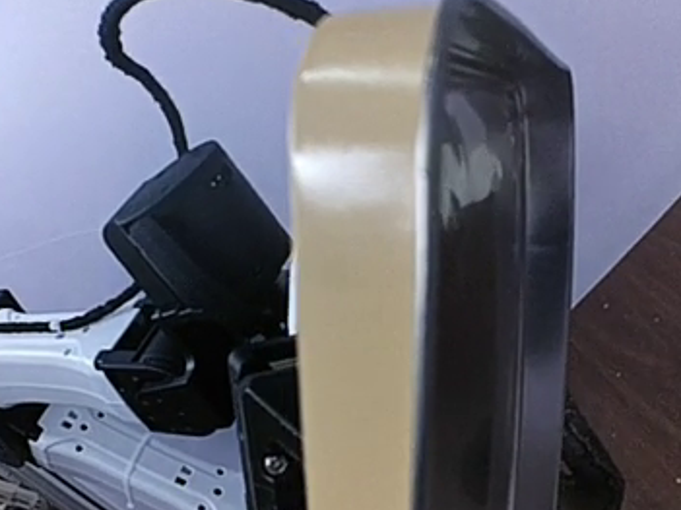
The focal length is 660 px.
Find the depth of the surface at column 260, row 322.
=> 28.5 centimetres.
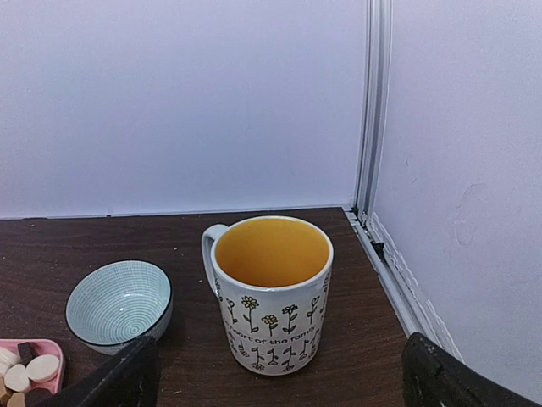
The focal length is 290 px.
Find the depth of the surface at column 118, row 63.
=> 38.6 centimetres.
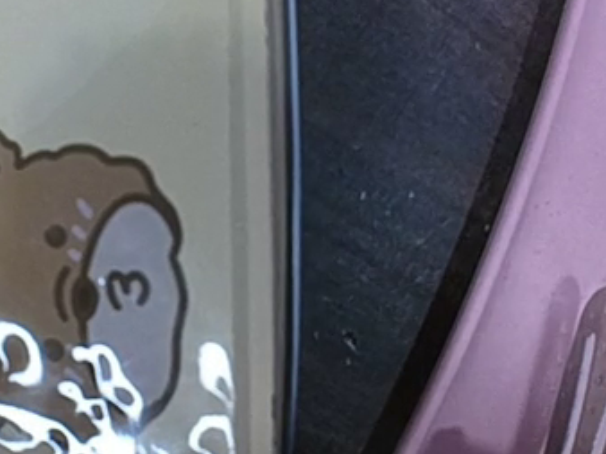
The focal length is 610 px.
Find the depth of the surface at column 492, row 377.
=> 12.0 centimetres.
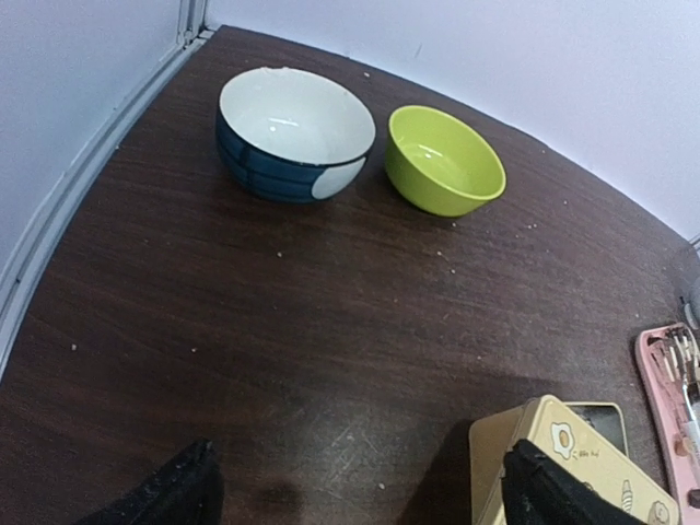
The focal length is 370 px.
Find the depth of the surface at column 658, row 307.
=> 41.8 centimetres.
